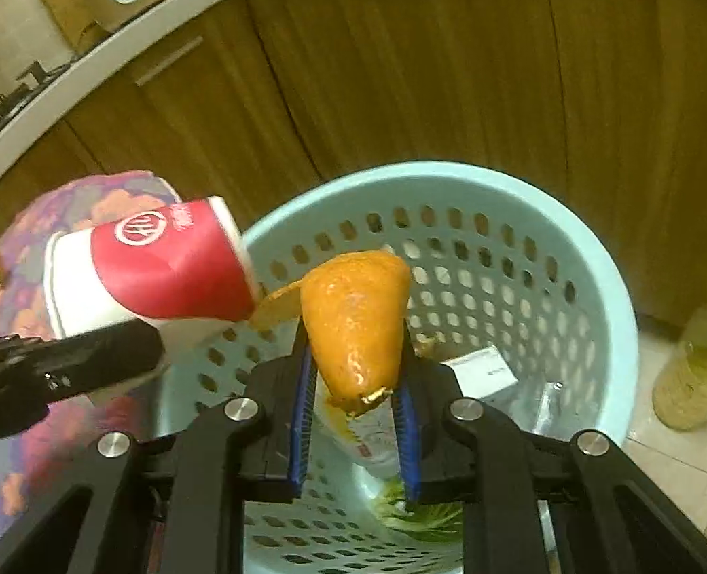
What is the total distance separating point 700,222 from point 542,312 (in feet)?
1.36

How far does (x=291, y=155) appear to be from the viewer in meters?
0.83

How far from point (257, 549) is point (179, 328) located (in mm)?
120

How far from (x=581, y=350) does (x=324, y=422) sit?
20.1cm

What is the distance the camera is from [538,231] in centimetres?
22.4

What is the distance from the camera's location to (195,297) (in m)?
0.14

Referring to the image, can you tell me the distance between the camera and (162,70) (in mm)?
573

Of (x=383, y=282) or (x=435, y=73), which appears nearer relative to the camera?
(x=383, y=282)

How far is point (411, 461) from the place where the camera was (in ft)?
0.25

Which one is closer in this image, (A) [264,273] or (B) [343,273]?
(B) [343,273]

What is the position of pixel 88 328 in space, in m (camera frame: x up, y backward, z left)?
(-0.016, -0.117, 0.086)

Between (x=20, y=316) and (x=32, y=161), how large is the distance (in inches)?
14.87

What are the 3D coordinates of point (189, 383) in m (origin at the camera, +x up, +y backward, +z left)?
(-0.064, -0.250, 0.104)

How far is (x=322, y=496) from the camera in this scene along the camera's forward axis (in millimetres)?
325

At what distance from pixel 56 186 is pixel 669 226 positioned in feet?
3.11

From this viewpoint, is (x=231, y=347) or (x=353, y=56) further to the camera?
(x=353, y=56)

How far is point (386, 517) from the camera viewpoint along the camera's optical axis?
0.36 meters

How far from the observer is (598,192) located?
54.5cm

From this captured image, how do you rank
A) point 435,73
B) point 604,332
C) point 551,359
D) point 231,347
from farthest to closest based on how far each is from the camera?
point 435,73, point 231,347, point 551,359, point 604,332

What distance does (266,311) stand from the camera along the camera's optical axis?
0.511 ft

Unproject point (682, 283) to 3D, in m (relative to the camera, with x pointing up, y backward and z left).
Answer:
(-0.015, -0.540, -0.547)

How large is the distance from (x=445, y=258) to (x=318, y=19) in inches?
22.25

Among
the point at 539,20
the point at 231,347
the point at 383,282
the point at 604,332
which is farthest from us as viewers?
the point at 539,20
